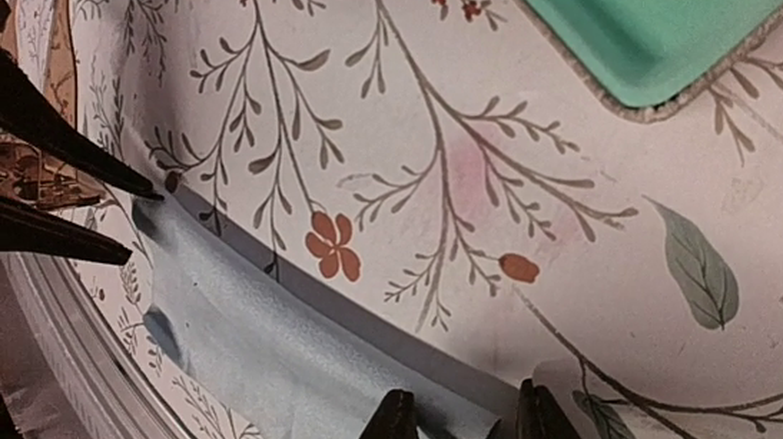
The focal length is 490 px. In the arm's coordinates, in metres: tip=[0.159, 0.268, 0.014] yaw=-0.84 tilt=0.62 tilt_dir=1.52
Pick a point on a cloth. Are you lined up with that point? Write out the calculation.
Cloth: pixel (272, 333)
Going straight down, the gripper lands at: (481, 393)
Offset right in the picture ~ -0.062 m
Offset up in the picture ~ 0.004 m
Picture right, in the arm's axes = (cos(yaw), sin(yaw)) = (cos(-0.84), sin(-0.84)) = (0.667, -0.745)
Picture up, in the arm's axes = (-sin(yaw), cos(yaw)) = (0.745, 0.667)
Move = offset right * picture right + offset up * picture up = -0.062 * (0.667, -0.745) + 0.004 * (0.745, 0.667) = (-0.038, 0.049) m
Target = tip + move = (0.159, 0.268) + (-0.038, 0.049) = (0.121, 0.317) m
Distance to move = sqrt((-0.038)**2 + 0.049**2) = 0.062 m
Lined up (within 0.02 m)? 0.062 >= 0.02, so no
